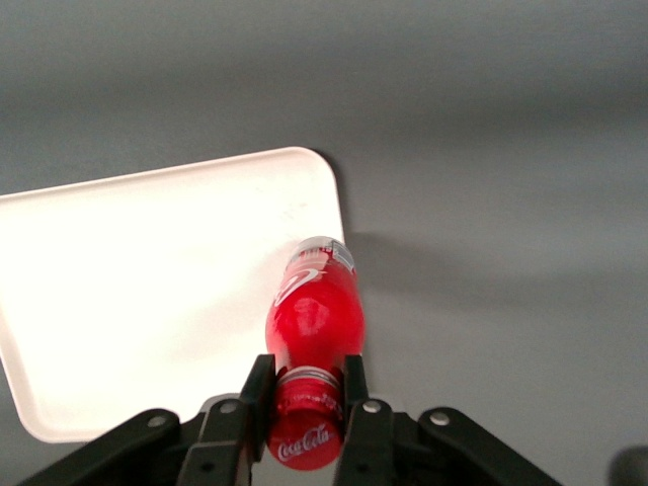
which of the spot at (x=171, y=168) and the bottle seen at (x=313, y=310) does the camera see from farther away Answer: The spot at (x=171, y=168) is the farther one.
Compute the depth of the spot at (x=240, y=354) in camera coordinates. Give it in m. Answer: The spot at (x=240, y=354) sits about 0.385 metres away.
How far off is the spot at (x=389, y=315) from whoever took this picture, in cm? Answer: That's 36.1 centimetres.
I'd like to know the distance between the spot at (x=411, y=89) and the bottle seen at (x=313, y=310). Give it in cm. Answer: Around 23.0 centimetres.
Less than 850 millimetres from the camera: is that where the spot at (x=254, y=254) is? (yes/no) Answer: yes
